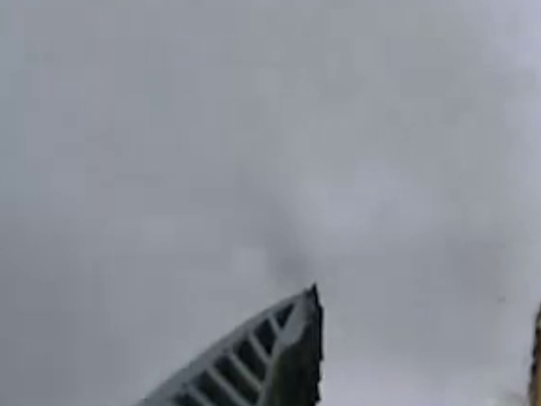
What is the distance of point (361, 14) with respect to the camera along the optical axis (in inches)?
4.97

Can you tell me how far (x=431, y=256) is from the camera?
0.445 ft

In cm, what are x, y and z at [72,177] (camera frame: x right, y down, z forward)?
(-3.1, -0.4, 14.0)

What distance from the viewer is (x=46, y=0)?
132 mm

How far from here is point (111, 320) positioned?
5.76 inches

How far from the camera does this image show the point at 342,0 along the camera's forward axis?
12.6 centimetres

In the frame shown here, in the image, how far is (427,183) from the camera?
0.434 feet

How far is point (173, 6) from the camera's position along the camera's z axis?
130 millimetres

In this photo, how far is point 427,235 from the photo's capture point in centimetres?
13.5

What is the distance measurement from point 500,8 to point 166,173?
0.058m

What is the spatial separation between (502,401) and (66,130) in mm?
84

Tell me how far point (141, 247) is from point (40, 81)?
0.099 feet

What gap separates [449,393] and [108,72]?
0.076m

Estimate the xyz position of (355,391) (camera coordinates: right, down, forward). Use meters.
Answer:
(0.015, 0.032, 0.144)
